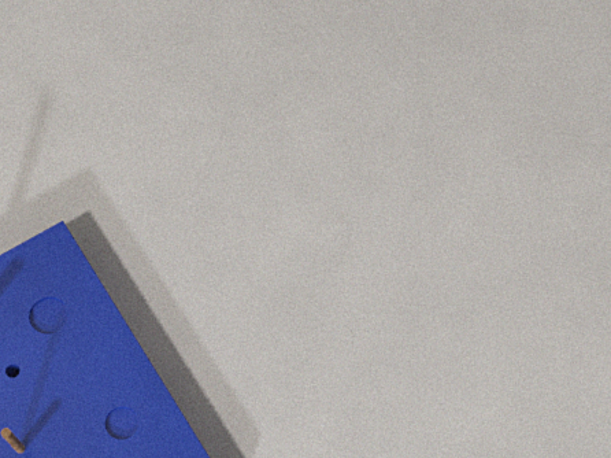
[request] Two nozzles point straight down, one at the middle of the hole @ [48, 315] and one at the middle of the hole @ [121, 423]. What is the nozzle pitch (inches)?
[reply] around 2.9 inches
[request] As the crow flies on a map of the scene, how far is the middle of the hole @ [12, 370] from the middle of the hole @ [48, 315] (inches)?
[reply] around 1.4 inches
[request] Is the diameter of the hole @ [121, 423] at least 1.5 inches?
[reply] no
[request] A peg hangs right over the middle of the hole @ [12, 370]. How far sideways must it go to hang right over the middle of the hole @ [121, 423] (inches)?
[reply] around 2.6 inches
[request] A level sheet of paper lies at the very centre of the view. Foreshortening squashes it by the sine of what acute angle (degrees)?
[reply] around 65°
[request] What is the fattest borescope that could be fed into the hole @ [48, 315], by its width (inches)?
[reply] around 0.8 inches
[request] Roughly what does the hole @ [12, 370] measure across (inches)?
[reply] around 0.3 inches
